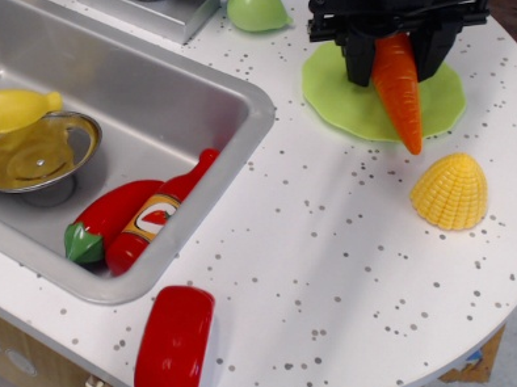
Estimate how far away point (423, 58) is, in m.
0.479
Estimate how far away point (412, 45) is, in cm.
49.7
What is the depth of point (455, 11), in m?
0.450
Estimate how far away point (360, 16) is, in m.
0.450
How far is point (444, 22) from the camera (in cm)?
44.7
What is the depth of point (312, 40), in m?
0.463
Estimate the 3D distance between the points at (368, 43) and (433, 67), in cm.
5.3
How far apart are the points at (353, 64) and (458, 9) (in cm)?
6.5
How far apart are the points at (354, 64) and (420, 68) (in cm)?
4.7
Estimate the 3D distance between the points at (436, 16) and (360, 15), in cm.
4.4
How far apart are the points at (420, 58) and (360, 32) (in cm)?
5.9
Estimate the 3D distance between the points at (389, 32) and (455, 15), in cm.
3.7
